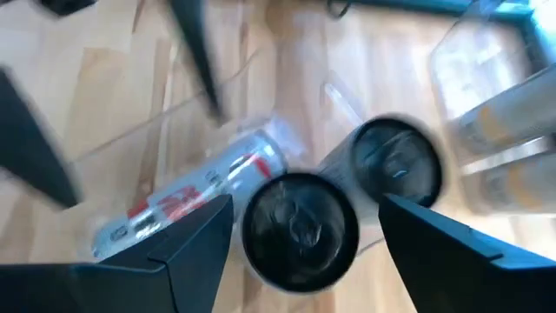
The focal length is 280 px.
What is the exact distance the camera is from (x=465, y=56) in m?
0.39

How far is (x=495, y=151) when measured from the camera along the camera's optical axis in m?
0.33

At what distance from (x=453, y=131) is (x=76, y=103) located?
16.95 inches

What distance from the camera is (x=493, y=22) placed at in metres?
0.42

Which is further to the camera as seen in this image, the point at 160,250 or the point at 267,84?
the point at 267,84

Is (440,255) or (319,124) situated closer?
(440,255)

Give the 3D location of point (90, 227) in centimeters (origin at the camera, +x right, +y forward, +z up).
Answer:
(-17.3, 25.2, -6.4)

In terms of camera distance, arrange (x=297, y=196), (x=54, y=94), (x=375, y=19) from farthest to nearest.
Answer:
(x=375, y=19) → (x=54, y=94) → (x=297, y=196)

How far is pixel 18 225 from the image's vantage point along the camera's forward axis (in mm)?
243

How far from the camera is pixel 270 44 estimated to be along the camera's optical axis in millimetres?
345

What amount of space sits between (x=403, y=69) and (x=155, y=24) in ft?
1.03

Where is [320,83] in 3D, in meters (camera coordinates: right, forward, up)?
(0.045, 0.340, 0.088)

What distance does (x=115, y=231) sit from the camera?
8.11 inches

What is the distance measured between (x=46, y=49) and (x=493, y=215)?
0.53 metres

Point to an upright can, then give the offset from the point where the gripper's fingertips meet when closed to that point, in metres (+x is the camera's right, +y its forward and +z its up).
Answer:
[299, 228], offset (-0.003, 0.018, -0.014)

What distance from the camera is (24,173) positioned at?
0.331ft

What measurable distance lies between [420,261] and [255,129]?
24.5 cm

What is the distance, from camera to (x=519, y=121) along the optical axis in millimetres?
282
